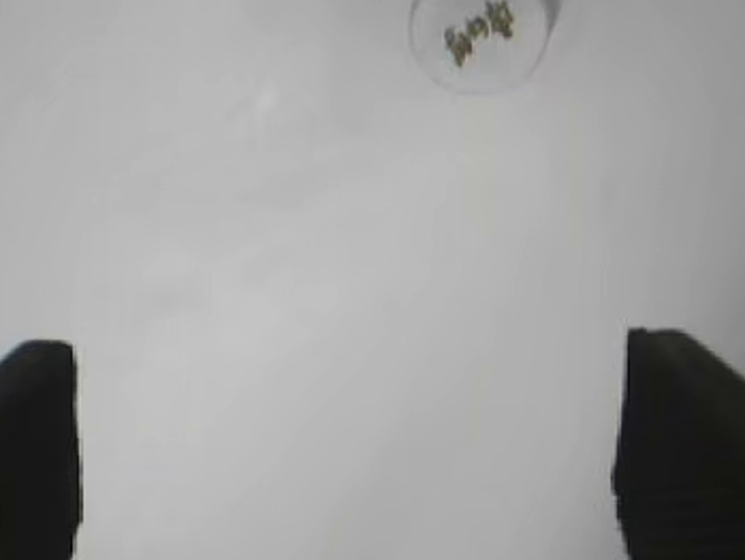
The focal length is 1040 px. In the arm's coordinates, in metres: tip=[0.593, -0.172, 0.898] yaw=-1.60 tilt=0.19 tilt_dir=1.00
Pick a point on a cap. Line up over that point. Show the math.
Cap: pixel (481, 33)
Going straight down, the gripper lands at: (428, 130)
Error right in the image ≈ 0.011 m
Error up in the image ≈ 0.025 m
Image right, in the arm's axes = (cos(yaw), sin(yaw)) = (cos(-1.60), sin(-1.60)) = (-0.029, -1.000)
Image up, in the arm's axes = (-sin(yaw), cos(yaw)) = (1.000, -0.029)
Move = error right × image right + error up × image up = 0.011 × (-0.029, -1.000) + 0.025 × (1.000, -0.029) = (0.025, -0.012) m
New position = tip + move = (0.593, -0.172) + (0.025, -0.012) = (0.618, -0.184) m
Length of the move = √(0.025² + (-0.012)²) = 0.028 m
Lined up before the move (within 0.02 m)? 0.028 ≥ 0.02, so no
